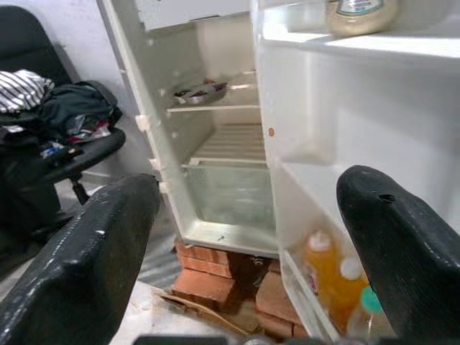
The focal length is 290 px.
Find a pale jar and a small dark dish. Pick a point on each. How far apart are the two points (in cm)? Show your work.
Pale jar: at (359, 15), depth: about 23.4 cm
Small dark dish: at (202, 91), depth: about 79.5 cm
Offset across the image: about 20.7 cm
Depth offset = 79.5 - 23.4 = 56.1 cm
Total distance = sqrt(offset across the image^2 + depth offset^2) = sqrt(20.7^2 + 56.1^2) = 59.8 cm
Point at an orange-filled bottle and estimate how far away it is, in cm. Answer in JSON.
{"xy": [326, 277], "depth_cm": 51.1}
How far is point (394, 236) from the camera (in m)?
0.070
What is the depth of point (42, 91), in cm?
118.4
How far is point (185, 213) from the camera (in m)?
0.923
